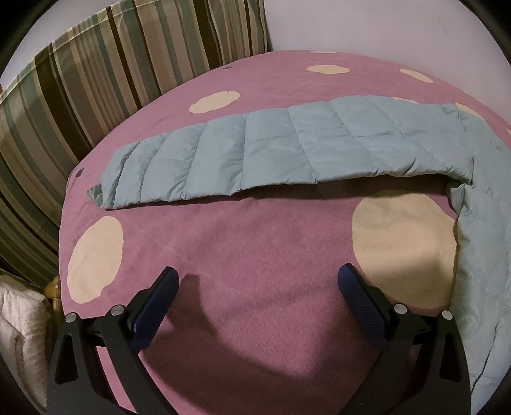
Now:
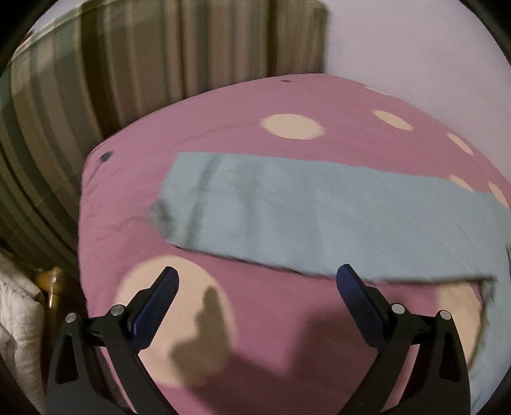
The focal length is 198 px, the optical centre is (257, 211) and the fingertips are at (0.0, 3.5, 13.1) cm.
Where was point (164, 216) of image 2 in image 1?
[99, 192]
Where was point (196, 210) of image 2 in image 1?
[116, 180]
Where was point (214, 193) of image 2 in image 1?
[127, 166]
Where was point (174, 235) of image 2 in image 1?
[102, 201]
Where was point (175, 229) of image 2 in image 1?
[103, 196]
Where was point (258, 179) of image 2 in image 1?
[156, 147]
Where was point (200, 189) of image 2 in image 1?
[120, 166]
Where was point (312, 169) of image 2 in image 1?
[208, 126]
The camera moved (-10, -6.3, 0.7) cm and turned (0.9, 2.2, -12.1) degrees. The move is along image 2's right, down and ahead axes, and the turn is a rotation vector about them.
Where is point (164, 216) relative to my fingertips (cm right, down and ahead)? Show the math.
Same point in image 1: (99, 192)
Lens distortion: too large to triangulate
Depth by eye ≈ 16.1 cm
Right of the camera ≈ -8.2 cm
Down from the camera ≈ 0.4 cm
From the fingertips = (right, down, depth) - fingertips = (-8.2, 0.4, 16.1) - (0.0, 3.5, 13.1) = (-8.2, -3.1, 3.0) cm
Would closing now pinch that exact spot? no
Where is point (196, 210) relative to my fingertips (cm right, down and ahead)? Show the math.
Same point in image 1: (116, 180)
Lens distortion: too large to triangulate
Depth by eye ≈ 16.2 cm
Right of the camera ≈ -5.2 cm
Down from the camera ≈ -0.1 cm
From the fingertips = (right, down, depth) - fingertips = (-5.2, -0.1, 16.2) - (0.0, 3.5, 13.1) = (-5.2, -3.6, 3.1) cm
Would closing now pinch that exact spot? no
